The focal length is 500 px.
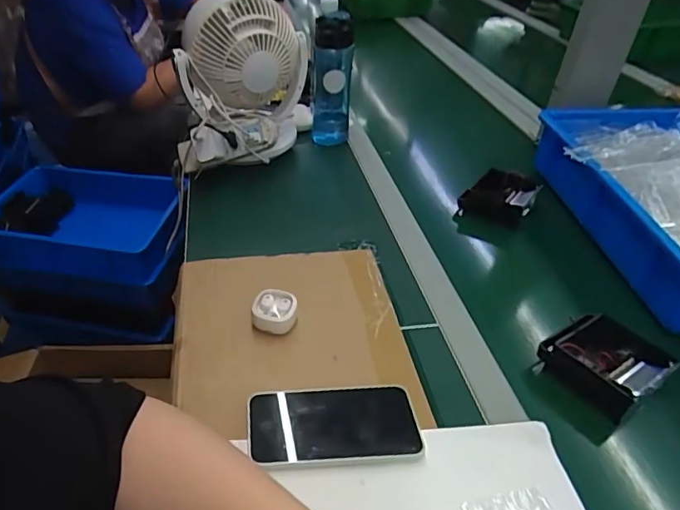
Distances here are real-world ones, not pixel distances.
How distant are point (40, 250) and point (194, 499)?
2.867ft

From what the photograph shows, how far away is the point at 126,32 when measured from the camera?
4.600 feet

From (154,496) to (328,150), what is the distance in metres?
0.759

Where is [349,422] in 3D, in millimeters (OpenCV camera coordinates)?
(6, 158, 483)

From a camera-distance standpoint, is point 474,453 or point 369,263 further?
point 369,263

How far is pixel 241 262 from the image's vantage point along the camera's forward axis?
643mm

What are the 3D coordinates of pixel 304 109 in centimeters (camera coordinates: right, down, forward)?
(-8.0, -31.3, 105.6)

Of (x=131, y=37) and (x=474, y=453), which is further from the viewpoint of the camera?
(x=131, y=37)

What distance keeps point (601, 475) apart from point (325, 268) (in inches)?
13.22

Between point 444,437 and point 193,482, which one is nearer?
point 193,482

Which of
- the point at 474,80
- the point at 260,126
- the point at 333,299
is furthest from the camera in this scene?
the point at 474,80

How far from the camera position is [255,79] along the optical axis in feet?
2.649

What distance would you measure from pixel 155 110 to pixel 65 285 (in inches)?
21.65

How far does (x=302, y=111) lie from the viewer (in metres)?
1.055

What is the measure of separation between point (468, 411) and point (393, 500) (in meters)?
0.175

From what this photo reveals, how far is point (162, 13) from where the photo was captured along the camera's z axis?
201.0cm

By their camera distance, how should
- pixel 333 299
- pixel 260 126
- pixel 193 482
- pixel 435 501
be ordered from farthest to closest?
pixel 260 126 → pixel 333 299 → pixel 435 501 → pixel 193 482

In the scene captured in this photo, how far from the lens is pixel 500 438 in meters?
0.490

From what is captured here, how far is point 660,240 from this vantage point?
0.640 meters

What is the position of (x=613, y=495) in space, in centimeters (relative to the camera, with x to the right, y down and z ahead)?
(24.3, 21.7, 50.3)

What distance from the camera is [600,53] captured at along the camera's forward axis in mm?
960

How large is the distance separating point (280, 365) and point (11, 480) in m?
0.305

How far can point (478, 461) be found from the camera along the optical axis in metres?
0.473
